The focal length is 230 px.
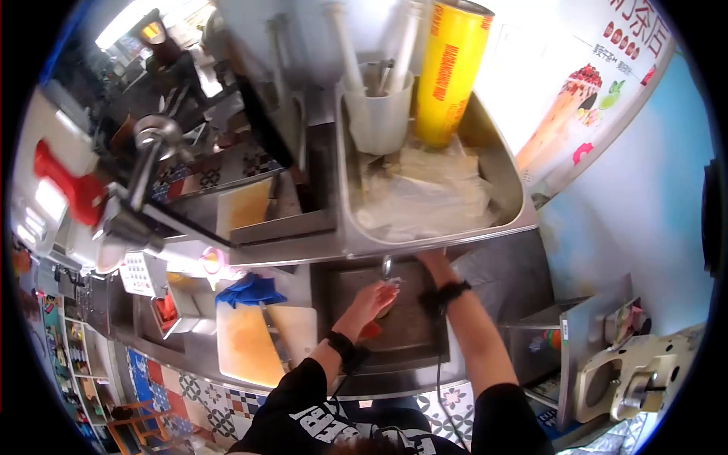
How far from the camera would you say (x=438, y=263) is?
45.3 centimetres

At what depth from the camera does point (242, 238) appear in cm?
38.2

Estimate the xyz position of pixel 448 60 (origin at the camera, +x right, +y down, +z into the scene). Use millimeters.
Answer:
(108, -210, 243)

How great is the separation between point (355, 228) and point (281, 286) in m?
0.55

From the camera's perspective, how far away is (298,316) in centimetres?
64.6

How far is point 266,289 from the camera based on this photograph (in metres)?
0.70

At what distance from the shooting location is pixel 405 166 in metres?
0.40

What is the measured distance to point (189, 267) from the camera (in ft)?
1.96

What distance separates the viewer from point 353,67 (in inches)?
12.05

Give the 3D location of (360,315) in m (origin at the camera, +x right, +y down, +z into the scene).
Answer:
(-0.015, 0.211, 0.480)

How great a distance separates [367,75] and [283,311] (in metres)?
0.67

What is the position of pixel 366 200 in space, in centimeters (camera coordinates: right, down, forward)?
(-0.1, -2.9, 37.5)

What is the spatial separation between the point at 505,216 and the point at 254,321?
71.9 centimetres

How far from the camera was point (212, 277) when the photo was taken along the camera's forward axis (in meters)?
0.61

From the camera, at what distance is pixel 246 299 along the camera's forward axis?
67.0 cm
